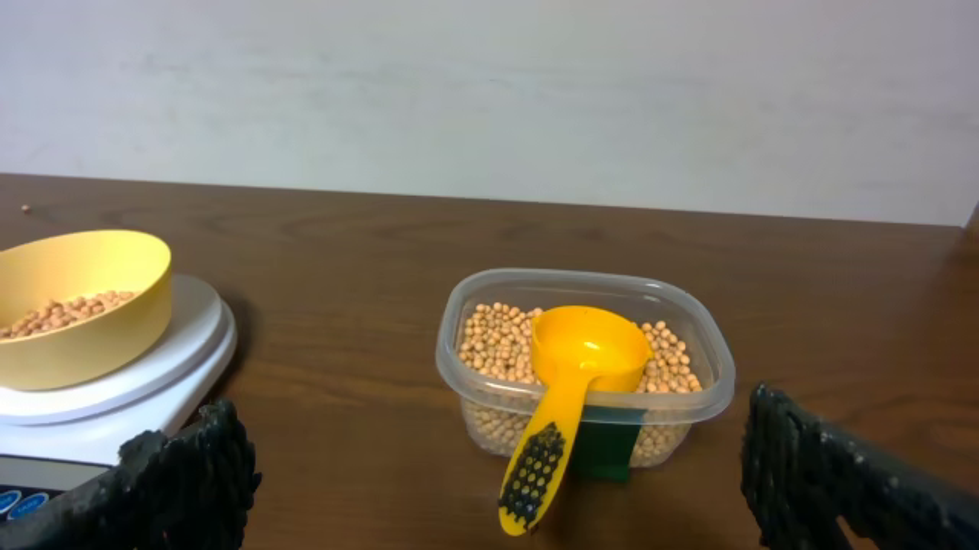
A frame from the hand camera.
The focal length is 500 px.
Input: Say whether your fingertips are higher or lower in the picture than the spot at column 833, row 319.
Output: lower
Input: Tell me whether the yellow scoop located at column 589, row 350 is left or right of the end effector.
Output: right
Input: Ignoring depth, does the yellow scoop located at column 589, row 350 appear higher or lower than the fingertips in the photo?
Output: higher
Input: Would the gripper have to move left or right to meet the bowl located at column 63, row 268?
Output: left
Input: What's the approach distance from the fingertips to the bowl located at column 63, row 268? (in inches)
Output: 8.9 inches
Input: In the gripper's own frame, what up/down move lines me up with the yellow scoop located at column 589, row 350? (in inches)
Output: down: 3.4 inches
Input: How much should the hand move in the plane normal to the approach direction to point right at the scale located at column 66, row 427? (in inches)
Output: left: 9.1 inches, down: 4.7 inches
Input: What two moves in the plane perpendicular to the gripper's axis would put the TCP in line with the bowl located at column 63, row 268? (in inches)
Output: left: 11.1 inches, down: 2.4 inches
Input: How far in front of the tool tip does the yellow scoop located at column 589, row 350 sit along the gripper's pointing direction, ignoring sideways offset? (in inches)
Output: 6.7 inches
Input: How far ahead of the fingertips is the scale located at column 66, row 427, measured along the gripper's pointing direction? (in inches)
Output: 5.4 inches
